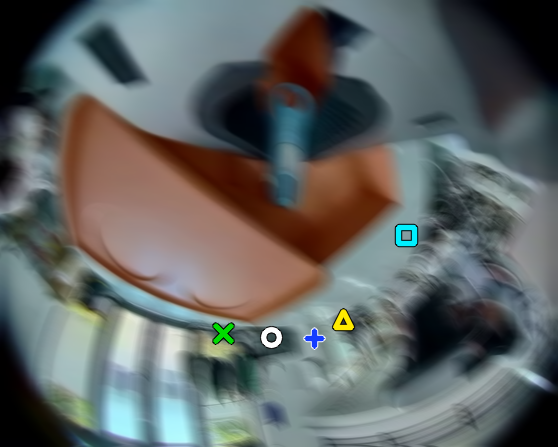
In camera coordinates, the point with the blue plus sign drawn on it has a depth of 2.6 meters.
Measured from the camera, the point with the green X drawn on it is 2.1 meters away.
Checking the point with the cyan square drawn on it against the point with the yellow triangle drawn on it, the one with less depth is the point with the cyan square drawn on it.
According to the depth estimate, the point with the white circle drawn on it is 2.3 meters from the camera.
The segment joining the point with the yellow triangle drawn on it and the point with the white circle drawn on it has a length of 2.4 meters.
